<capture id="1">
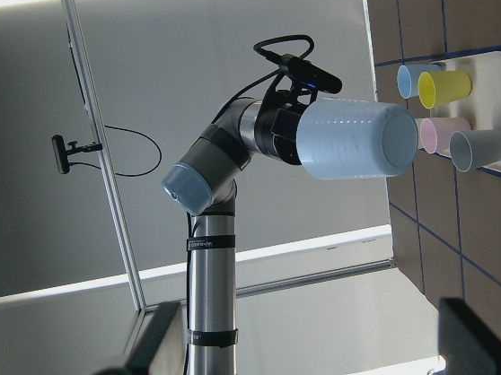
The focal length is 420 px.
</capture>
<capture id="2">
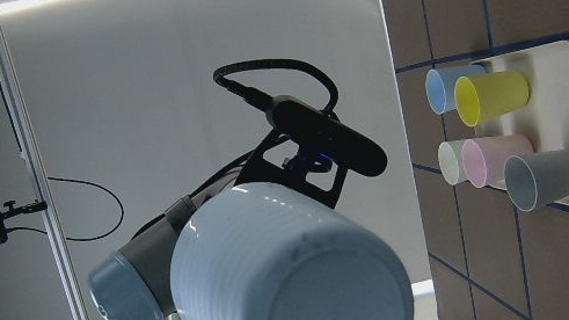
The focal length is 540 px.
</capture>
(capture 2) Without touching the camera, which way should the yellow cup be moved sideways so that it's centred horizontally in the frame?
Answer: Left
